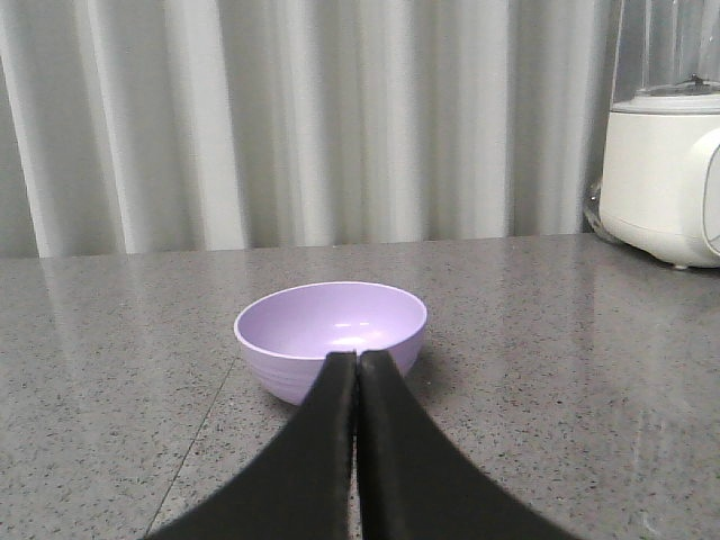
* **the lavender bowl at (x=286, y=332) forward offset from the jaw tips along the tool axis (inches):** 10.8
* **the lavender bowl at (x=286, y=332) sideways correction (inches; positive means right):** -2.1
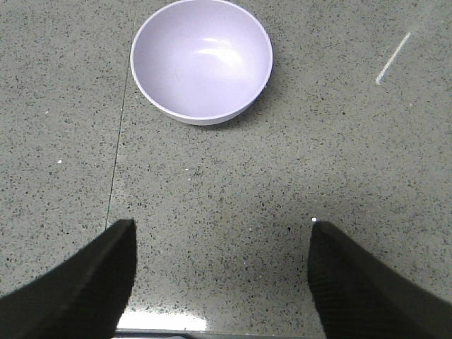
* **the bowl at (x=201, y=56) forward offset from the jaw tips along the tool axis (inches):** 11.5
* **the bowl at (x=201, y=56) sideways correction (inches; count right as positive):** -0.9
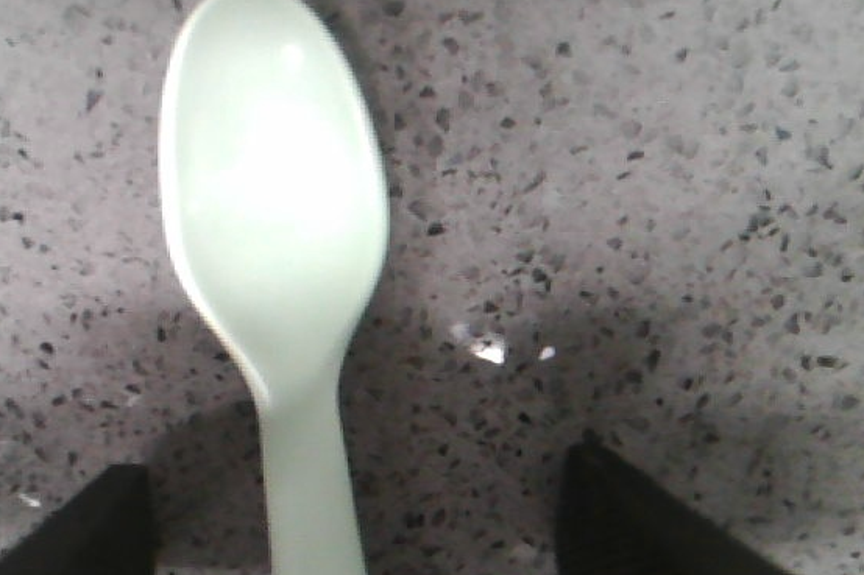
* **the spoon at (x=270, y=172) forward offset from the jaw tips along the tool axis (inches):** 0.3
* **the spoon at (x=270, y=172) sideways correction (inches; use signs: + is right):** -0.5
